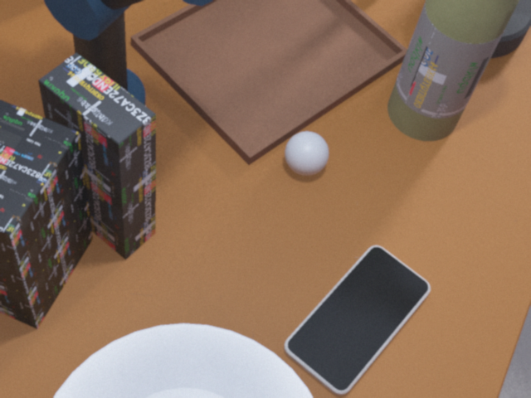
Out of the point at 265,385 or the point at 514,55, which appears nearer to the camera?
the point at 265,385

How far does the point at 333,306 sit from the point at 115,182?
23.0 cm

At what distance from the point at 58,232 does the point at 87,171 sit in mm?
55

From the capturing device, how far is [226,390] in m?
0.72

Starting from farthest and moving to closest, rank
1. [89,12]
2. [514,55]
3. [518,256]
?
[514,55], [518,256], [89,12]

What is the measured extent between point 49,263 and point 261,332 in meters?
0.19

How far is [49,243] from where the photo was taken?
679mm

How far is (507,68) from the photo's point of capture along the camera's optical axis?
37.62 inches

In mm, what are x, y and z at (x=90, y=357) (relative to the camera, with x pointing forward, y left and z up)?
(706, 143, -130)

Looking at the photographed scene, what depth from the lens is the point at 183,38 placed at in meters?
0.92

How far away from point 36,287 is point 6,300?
36 millimetres

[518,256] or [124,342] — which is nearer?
[124,342]

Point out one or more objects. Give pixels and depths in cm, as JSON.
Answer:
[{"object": "ball", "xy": [306, 153], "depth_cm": 81.7}, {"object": "box", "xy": [108, 150], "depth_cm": 64.5}]

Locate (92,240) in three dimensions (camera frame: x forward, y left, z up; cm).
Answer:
(78.8, 15.8, -3.8)

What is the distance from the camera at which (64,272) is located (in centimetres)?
74.5

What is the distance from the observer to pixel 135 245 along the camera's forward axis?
30.57 inches

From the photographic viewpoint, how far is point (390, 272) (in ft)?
2.61

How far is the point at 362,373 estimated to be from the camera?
0.74 m
